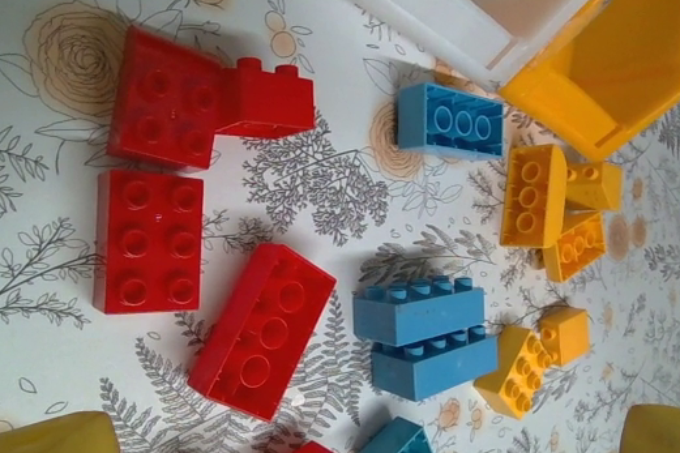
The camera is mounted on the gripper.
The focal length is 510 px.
To line up with the blue lego at <443, 120>, does the gripper go right or left?
A) right B) left
A)
Looking at this image, which object is closer to the gripper's fingertips: the large blue brick at <411, 312> or the red lego at <148, 212>?
A) the large blue brick B) the red lego
B)
The large blue brick at <411, 312> remains still. In the picture, must the blue lego at <443, 120> travel down or up to get to it?
A) down B) up
A)
relative to the camera, is the blue lego at <443, 120> farther or closer than the red lego at <148, 212>?
A) farther B) closer
A)
